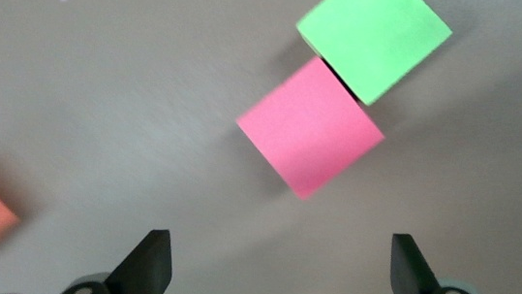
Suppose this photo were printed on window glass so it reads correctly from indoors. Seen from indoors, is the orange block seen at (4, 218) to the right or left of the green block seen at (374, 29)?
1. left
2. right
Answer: 1. left
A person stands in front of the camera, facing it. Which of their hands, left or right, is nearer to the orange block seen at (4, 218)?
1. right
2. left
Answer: 1. right
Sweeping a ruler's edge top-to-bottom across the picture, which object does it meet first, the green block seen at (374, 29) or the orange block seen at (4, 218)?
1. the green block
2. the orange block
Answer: 1. the green block
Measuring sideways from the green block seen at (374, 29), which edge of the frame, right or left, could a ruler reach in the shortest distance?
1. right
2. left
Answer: 1. right
